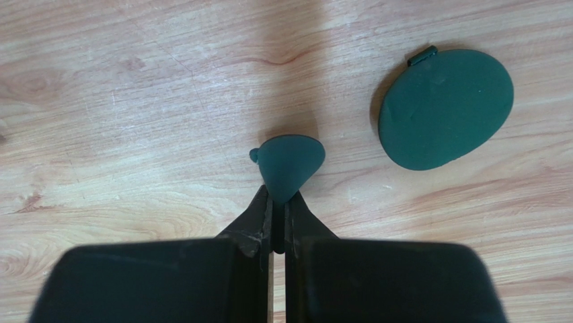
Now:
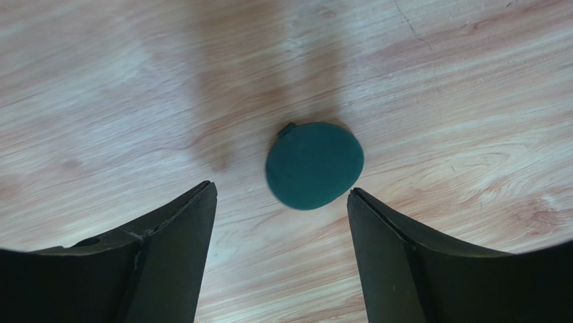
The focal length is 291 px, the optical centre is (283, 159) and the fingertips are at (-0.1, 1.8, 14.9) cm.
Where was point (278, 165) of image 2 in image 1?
[401, 101]
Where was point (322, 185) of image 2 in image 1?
[450, 136]
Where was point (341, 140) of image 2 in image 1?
[495, 78]
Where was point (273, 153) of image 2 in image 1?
[398, 85]
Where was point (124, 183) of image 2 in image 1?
[192, 102]
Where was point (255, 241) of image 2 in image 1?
[328, 204]
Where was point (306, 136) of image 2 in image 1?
[450, 67]
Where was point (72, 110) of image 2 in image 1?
out of view
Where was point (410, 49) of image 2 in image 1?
out of view
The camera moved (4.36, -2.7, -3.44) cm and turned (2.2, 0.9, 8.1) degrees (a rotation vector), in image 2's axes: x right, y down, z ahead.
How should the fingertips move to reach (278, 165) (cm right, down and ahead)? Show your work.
Same point in image 1: (401, 101)
Lens distortion: small
Without the rotation = (401, 101) rotated by (-2.2, -0.9, -8.1) degrees = (386, 97)
Disparity in x = 386 - 278 = 108 px
Pixels from centre = 386 - 283 = 103 px
Depth = (focal length * move right - pixels from centre * move ahead) / disparity = (291 * 4.36 - 103 * (-3.44)) / 108 = (1268.76 - (-354.32)) / 108 = 1623.08 / 108 = 15.0 cm
Right of the camera = (x - centre x) * depth / focal length = (278 - 283) * 15.0 / 291 = -0.3 cm
Down from the camera = (y - centre y) * depth / focal length = (165 - 159) * 15.0 / 291 = 0.3 cm
Offset = (right, down, depth) - fingertips = (-0.3, 0.3, 15.0) - (-0.1, 1.8, 14.9) = (-0.2, -1.5, 0.1) cm
If I closed now, would that point be between the fingertips? maybe
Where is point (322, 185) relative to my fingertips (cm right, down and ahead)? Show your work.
Same point in image 1: (450, 136)
Lens distortion: small
Without the rotation = (450, 136) rotated by (-2.2, -0.9, -8.1) degrees = (439, 125)
Disparity in x = 439 - 322 = 117 px
Pixels from centre = 439 - 283 = 156 px
Depth = (focal length * move right - pixels from centre * move ahead) / disparity = (291 * 4.36 - 156 * (-3.44)) / 117 = (1268.76 - (-536.64)) / 117 = 1805.4 / 117 = 15.4 cm
Right of the camera = (x - centre x) * depth / focal length = (322 - 283) * 15.4 / 291 = 2.1 cm
Down from the camera = (y - centre y) * depth / focal length = (185 - 159) * 15.4 / 291 = 1.4 cm
Offset = (right, down, depth) - fingertips = (2.1, 1.4, 15.4) - (-0.1, 1.8, 14.9) = (2.2, -0.4, 0.5) cm
If I closed now, would that point be between the fingertips? maybe
